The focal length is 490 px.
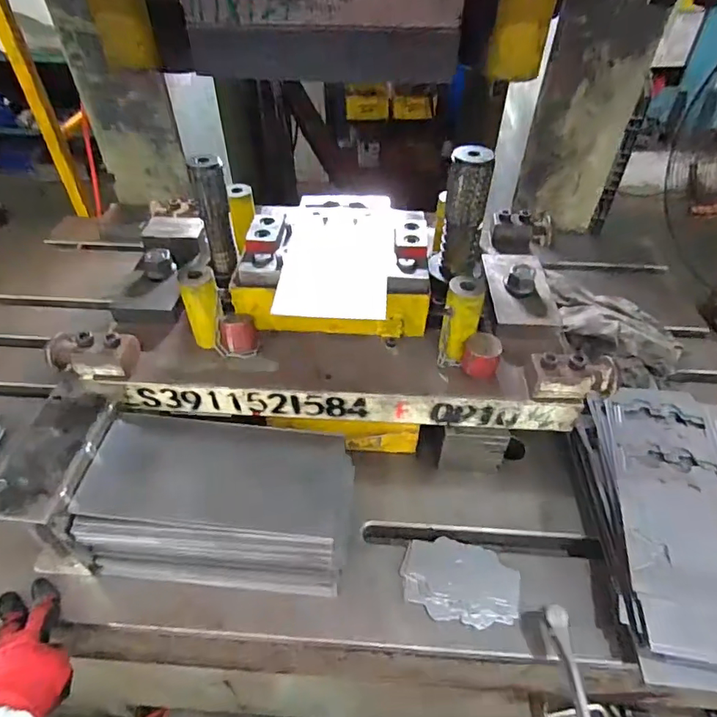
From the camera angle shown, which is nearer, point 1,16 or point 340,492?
point 340,492

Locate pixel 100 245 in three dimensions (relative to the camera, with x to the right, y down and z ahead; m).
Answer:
(-0.540, -0.235, 1.017)

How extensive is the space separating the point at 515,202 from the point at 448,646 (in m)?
0.836

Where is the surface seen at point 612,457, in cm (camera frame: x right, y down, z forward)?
(29.8, 11.7, 57.1)

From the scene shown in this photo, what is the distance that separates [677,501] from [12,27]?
138.8 centimetres

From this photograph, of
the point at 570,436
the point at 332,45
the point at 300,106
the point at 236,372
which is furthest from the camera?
the point at 300,106

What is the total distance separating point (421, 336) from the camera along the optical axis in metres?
0.600

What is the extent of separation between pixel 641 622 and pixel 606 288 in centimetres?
75.5

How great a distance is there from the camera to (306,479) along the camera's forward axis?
534 mm

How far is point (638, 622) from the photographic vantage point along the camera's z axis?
0.457 m

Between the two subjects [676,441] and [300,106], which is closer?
[676,441]

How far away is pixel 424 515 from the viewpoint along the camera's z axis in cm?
59.5

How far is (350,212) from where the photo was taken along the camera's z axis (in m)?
0.660

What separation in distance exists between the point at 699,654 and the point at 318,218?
0.618 metres

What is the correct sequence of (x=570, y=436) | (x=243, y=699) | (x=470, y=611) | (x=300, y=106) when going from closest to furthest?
(x=470, y=611) < (x=570, y=436) < (x=243, y=699) < (x=300, y=106)

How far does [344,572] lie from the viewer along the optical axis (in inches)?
20.67

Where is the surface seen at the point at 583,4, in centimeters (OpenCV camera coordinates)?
(36.3, -56.9, 78.3)

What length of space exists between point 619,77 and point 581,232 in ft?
0.951

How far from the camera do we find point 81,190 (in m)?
1.211

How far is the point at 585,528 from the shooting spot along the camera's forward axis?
574mm

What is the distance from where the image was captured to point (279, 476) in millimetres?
539

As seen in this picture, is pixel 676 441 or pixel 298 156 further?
pixel 298 156

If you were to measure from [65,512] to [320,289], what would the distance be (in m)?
0.337
